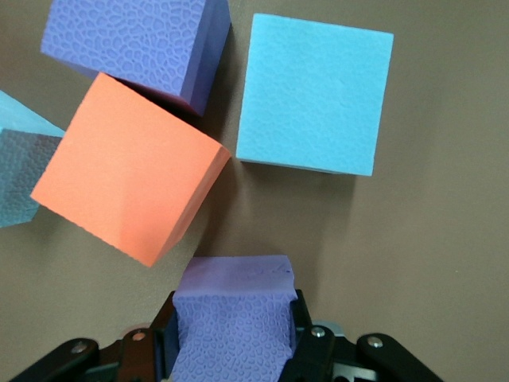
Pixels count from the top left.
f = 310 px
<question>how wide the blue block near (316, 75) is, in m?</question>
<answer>0.057 m</answer>
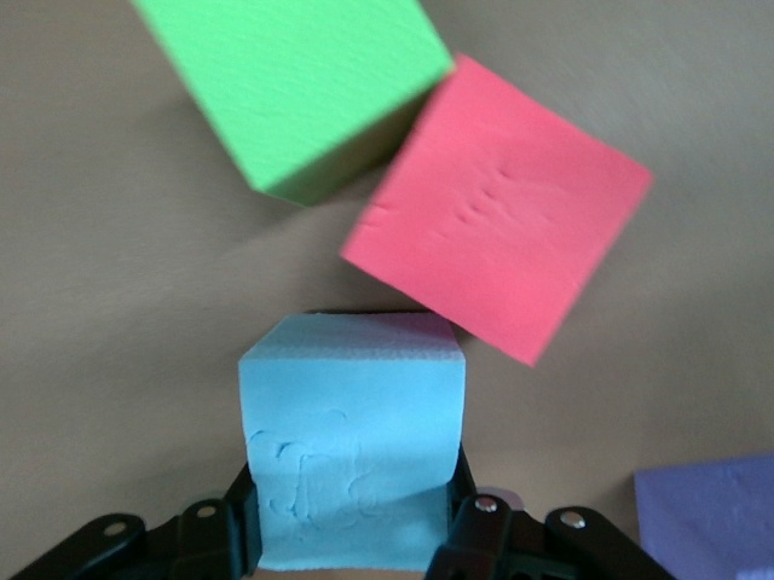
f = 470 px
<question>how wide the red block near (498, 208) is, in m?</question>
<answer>0.060 m</answer>
